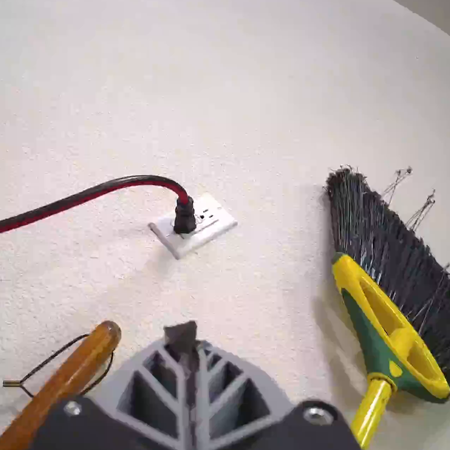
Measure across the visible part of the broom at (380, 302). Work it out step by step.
Real size: about 29.0 cm
Edge pixels: (330, 213), (437, 402)
Size in pixels = sqrt((437 - 330)^2 + (402 - 213)^2) = 217 px
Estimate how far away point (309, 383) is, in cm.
38.7
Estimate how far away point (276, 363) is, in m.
0.394
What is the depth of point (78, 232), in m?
0.441
